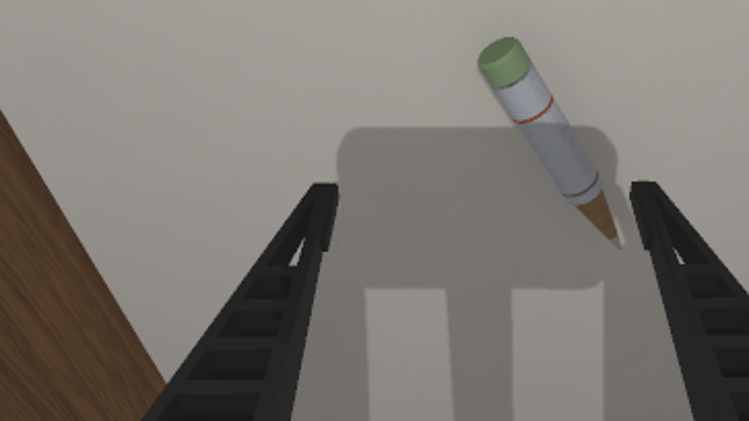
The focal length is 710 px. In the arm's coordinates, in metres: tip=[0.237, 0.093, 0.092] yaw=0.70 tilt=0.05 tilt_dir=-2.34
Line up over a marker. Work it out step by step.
Marker: at (547, 131)
Spot straight below the gripper: (487, 76)
Offset right in the picture ≈ 0.017 m
Offset up in the picture ≈ -0.009 m
Picture right, in the arm's axes = (cos(yaw), sin(yaw)) = (cos(0.70), sin(0.70)) = (0.765, 0.644)
Picture up, in the arm's axes = (-sin(yaw), cos(yaw)) = (-0.644, 0.765)
Move = offset right × picture right + offset up × picture up = 0.017 × (0.765, 0.644) + (-0.009) × (-0.644, 0.765) = (0.019, 0.004) m
New position = tip + move = (0.237, 0.093) + (0.019, 0.004) = (0.256, 0.097) m
Length of the move = √(0.019² + 0.004²) = 0.019 m
Lined up to begin with (within 0.02 m)? 0.019 < 0.02, so yes
